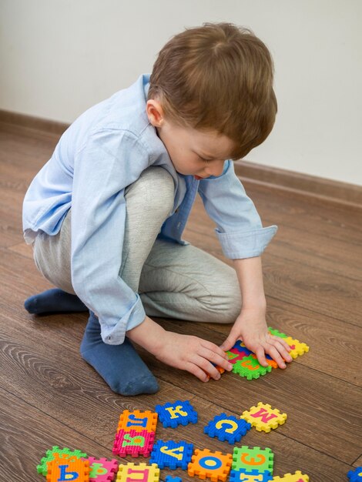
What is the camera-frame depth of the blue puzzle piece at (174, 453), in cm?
88.2
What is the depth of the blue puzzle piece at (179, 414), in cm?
96.8
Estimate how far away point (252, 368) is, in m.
1.09
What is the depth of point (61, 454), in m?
0.88
